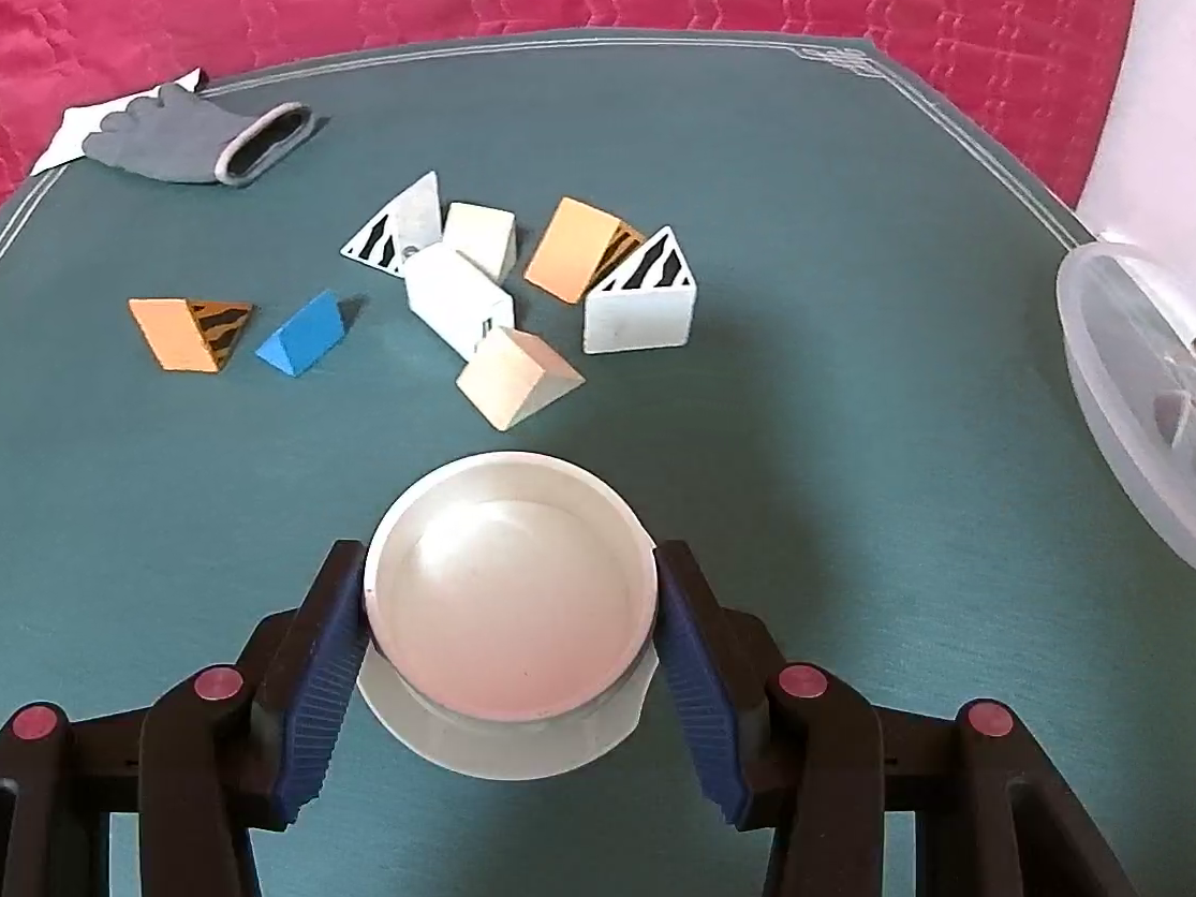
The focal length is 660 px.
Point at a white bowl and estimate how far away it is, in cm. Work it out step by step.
Position in the image: (508, 578)
Opposite edges: (364, 587), (655, 587)
Span in the image = 655 − 364 = 291 px
Physical span ≈ 5.0 cm
Distance = focal length × physical span / span in the image = 660 × 5.0 / 291 = 11.3 cm
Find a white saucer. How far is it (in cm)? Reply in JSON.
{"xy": [478, 748], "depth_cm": 10.5}
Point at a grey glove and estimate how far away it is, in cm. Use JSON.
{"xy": [175, 133], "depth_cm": 38.8}
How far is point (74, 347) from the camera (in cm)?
27.4
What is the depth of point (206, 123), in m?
0.396
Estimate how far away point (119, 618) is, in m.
0.182
